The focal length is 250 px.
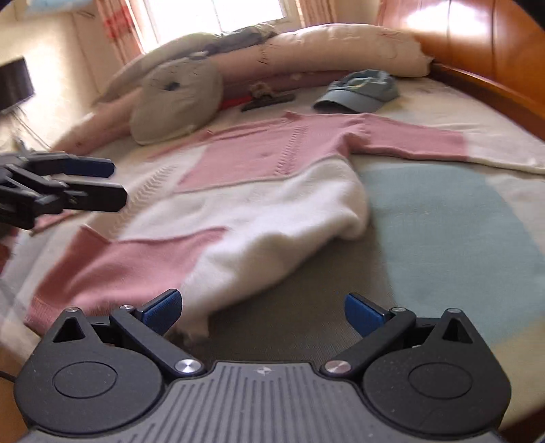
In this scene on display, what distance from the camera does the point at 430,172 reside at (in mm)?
258

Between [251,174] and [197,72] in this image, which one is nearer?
[251,174]

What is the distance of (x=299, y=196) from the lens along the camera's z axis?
0.27 m

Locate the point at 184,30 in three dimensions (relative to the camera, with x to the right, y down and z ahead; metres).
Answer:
(-0.821, -2.128, 1.909)

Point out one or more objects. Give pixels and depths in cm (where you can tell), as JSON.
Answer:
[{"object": "pink band", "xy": [112, 266]}, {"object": "grey round cushion", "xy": [177, 99], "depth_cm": 63.2}]

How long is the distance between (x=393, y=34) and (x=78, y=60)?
2.80 m

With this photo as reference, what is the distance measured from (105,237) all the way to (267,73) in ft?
2.34

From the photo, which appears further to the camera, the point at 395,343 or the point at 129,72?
the point at 129,72

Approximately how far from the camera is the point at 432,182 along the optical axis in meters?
0.24

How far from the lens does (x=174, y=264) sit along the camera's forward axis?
0.24 metres

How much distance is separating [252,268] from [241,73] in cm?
76.4

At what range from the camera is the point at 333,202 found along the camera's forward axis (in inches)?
8.84

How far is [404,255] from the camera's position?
0.620ft

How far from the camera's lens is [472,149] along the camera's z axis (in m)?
0.27

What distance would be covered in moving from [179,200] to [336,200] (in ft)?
0.72

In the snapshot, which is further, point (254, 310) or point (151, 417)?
point (254, 310)

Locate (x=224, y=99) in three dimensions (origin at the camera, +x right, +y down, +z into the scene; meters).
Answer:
(-0.132, -0.455, 0.763)

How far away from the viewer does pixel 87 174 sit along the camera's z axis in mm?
195
